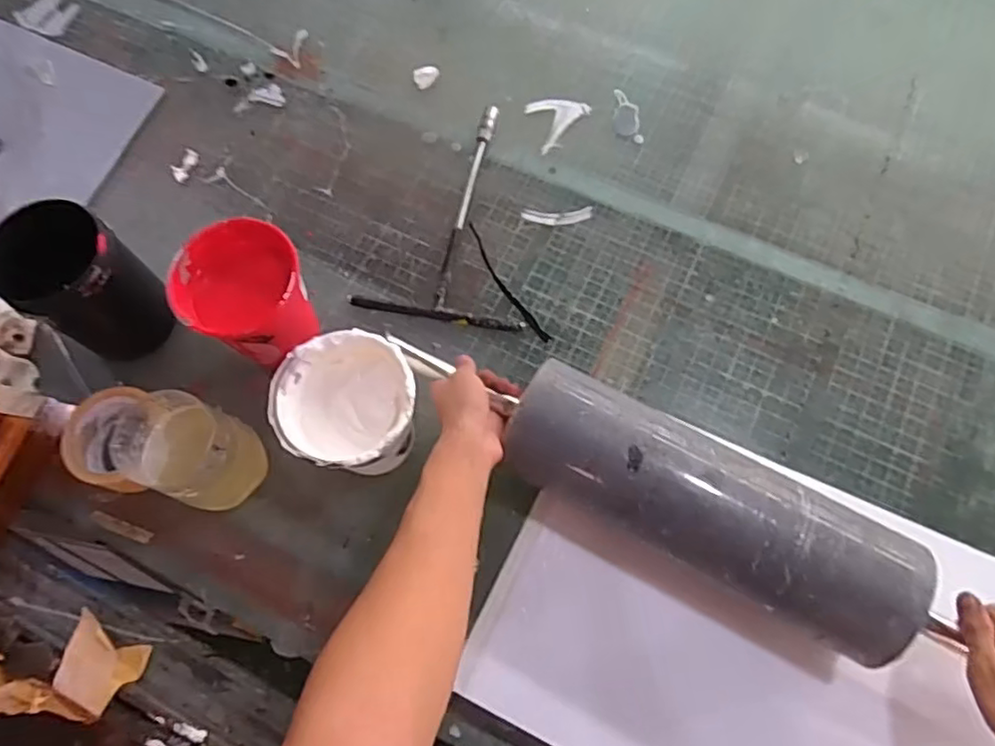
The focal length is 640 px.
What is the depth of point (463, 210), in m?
0.74
